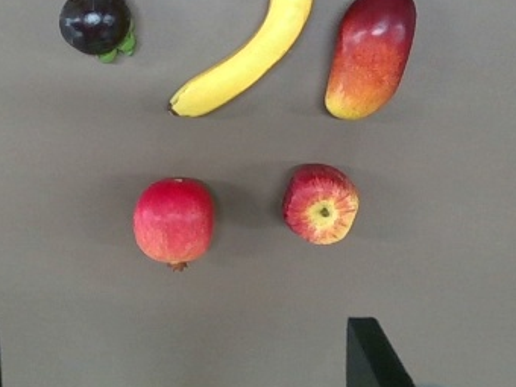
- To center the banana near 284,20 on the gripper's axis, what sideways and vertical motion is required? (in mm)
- 70 mm to the right; 110 mm up.
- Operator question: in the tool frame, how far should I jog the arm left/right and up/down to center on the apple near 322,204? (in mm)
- 105 mm to the right; 50 mm down.
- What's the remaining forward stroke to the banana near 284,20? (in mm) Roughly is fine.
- 351 mm.
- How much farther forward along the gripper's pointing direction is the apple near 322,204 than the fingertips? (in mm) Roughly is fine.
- 350 mm.
